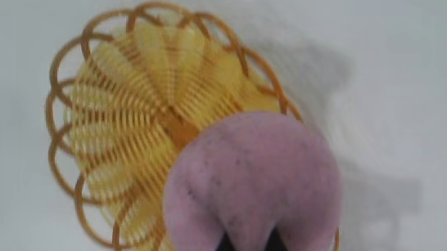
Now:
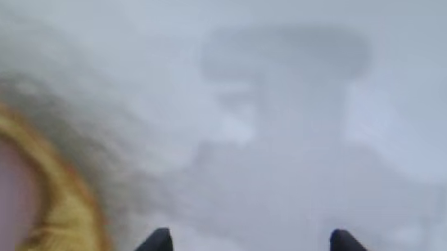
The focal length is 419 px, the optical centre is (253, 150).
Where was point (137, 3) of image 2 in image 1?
[392, 33]
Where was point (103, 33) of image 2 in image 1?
[352, 49]
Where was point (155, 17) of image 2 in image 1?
[403, 50]
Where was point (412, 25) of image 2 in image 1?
out of view
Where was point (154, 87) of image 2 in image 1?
[379, 109]
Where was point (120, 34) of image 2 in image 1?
[367, 55]
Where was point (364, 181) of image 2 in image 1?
out of view
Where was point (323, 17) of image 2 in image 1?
out of view
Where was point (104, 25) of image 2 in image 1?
[356, 43]
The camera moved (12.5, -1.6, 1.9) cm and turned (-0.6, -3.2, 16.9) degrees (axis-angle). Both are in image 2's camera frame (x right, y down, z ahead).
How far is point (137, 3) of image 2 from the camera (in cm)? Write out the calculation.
Match in image 1: (392, 33)
Lens distortion: small
Corrected for the turn = (392, 33) rotated by (0.6, 3.2, -16.9) degrees = (377, -13)
Shift in x = 377 - 137 = 240 px
Pixels from centre = 377 - 253 = 124 px
Depth = (focal length * move right - pixels from centre * move ahead) / shift = (419 * 12.5 - 124 * 1.9) / 240 = (5237.5 - 235.6) / 240 = 5001.9 / 240 = 20.8 cm
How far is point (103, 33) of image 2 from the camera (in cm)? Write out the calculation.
Match in image 1: (352, 49)
Lens distortion: small
Corrected for the turn = (352, 49) rotated by (0.6, 3.2, -16.9) degrees = (342, 15)
Shift in x = 342 - 103 = 239 px
Pixels from centre = 342 - 253 = 89 px
Depth = (focal length * move right - pixels from centre * move ahead) / shift = (419 * 12.5 - 89 * 1.9) / 239 = (5237.5 - 169.1) / 239 = 5068.4 / 239 = 21.2 cm
